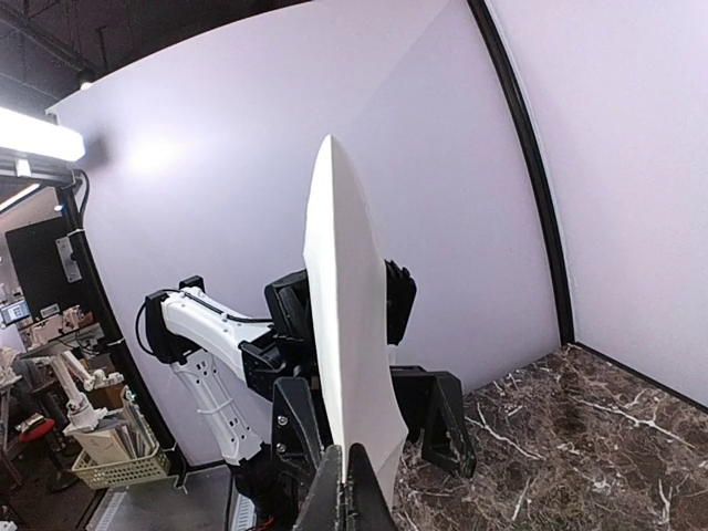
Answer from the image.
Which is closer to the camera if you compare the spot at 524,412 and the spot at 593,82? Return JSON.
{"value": "spot at 593,82"}
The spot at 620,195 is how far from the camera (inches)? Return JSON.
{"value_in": 22.3}
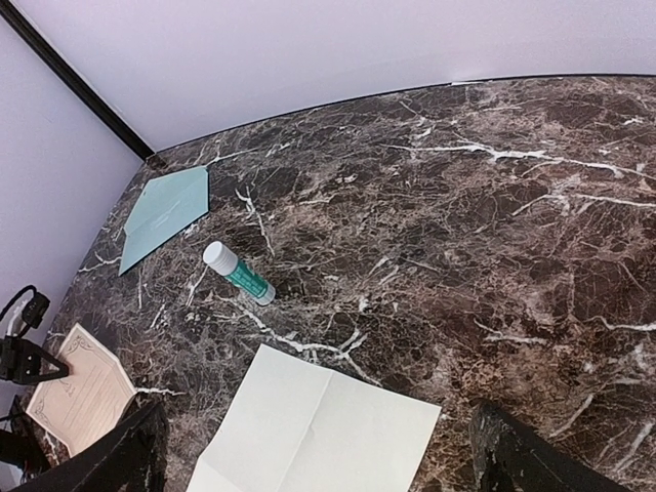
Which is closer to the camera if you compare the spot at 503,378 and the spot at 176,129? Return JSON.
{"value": "spot at 503,378"}
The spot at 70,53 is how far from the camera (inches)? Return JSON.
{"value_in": 23.9}
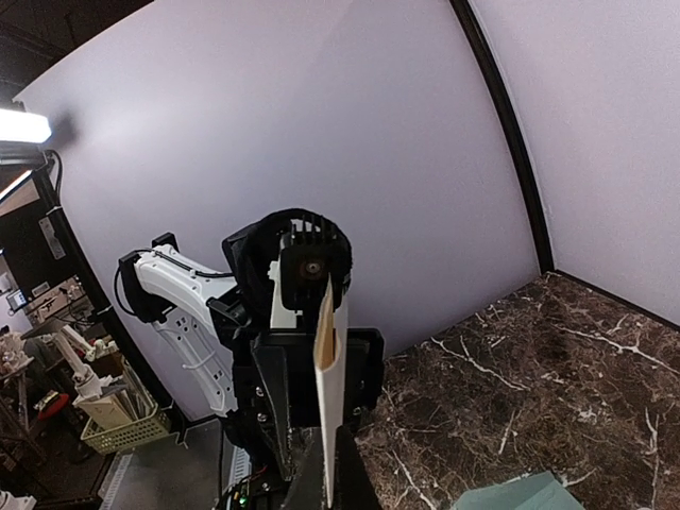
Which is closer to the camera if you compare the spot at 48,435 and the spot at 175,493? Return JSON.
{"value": "spot at 175,493"}
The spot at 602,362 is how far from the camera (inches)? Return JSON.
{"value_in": 18.4}
